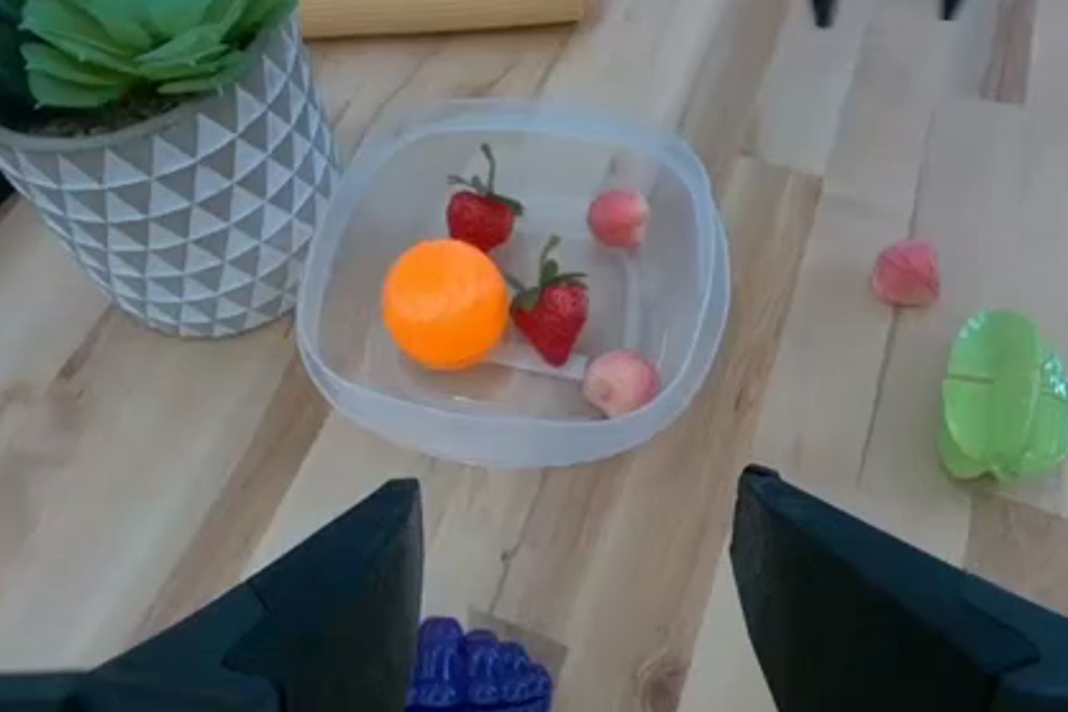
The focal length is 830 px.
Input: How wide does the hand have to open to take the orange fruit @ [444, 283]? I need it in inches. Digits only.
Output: 2.1
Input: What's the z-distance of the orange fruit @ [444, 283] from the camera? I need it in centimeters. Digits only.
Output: 33.6
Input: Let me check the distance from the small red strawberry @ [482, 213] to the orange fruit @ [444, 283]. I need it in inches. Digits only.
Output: 2.2
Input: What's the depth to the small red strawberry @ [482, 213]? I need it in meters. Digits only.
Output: 0.376
